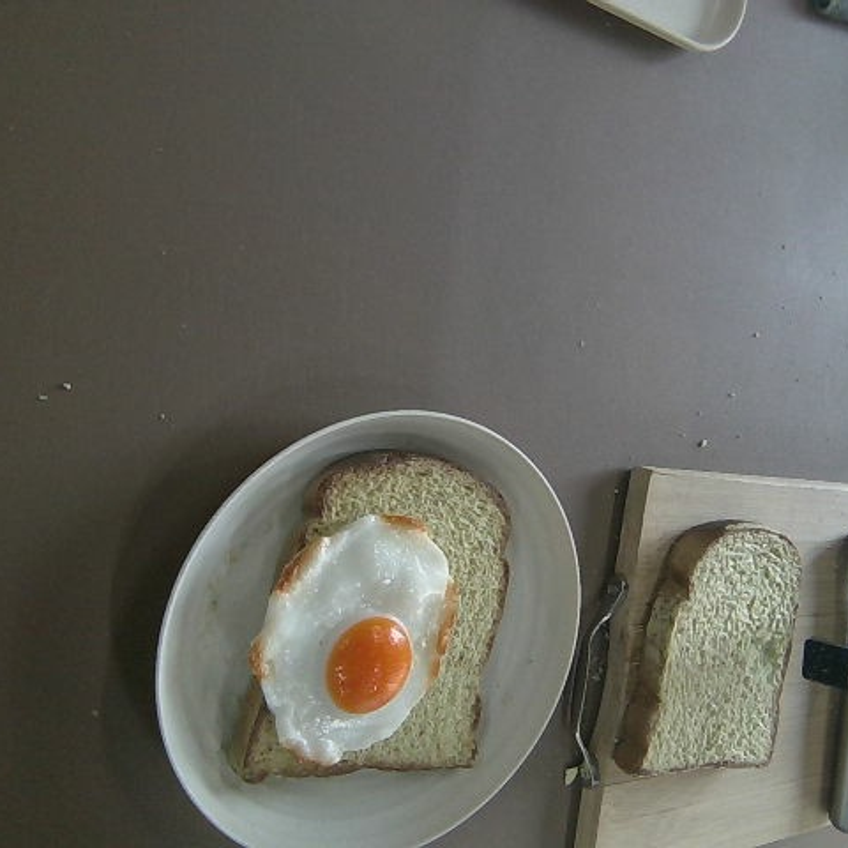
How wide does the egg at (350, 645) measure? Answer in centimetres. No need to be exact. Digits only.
9
